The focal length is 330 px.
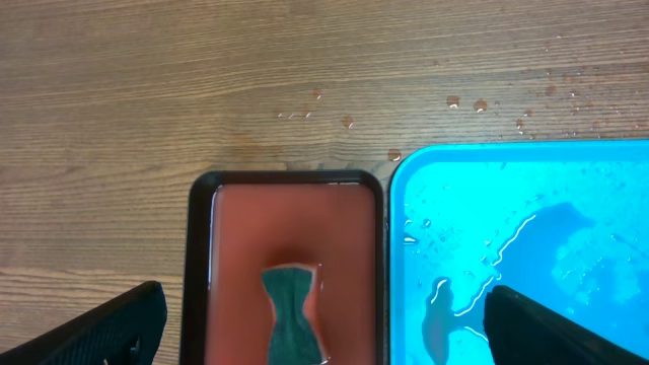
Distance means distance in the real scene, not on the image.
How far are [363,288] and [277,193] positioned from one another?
0.422ft

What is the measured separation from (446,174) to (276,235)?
181 mm

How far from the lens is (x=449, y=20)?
0.349m

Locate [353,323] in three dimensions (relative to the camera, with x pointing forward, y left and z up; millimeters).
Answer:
(314, -26, -134)

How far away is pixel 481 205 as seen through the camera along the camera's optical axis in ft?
1.032

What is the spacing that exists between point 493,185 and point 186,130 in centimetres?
33.4

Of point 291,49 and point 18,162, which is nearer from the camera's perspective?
point 291,49

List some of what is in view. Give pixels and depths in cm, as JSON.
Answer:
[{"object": "dark green sponge", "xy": [289, 314], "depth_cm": 30.3}, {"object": "red tray", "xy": [238, 233], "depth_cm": 34.4}]

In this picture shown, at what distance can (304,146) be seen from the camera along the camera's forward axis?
353 millimetres

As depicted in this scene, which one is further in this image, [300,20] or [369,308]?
[300,20]

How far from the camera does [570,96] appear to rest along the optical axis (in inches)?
12.55

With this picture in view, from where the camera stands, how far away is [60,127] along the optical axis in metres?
0.408

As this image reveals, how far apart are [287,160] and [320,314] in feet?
0.526

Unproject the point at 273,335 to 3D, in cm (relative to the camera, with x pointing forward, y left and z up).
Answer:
(30.3, 4.9, -14.0)

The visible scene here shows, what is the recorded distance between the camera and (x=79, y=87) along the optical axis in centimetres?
41.2

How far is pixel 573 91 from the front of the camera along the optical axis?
319mm

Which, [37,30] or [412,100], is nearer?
[412,100]

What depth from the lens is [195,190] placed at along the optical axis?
323 millimetres
